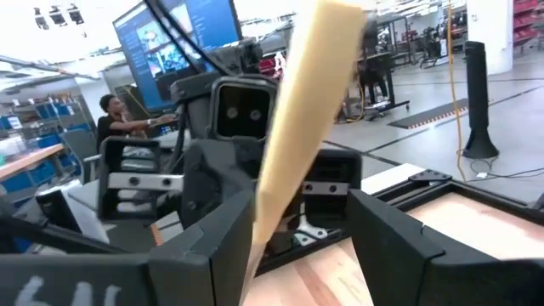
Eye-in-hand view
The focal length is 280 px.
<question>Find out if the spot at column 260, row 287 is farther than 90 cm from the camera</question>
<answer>No</answer>
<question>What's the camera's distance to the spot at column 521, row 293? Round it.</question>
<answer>4 cm</answer>
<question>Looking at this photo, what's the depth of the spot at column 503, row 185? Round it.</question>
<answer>191 cm</answer>
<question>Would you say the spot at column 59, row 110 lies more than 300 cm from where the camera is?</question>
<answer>Yes</answer>
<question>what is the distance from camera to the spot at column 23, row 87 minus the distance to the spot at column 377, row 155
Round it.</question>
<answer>145 cm</answer>
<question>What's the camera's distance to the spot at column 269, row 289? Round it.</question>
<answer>43 cm</answer>
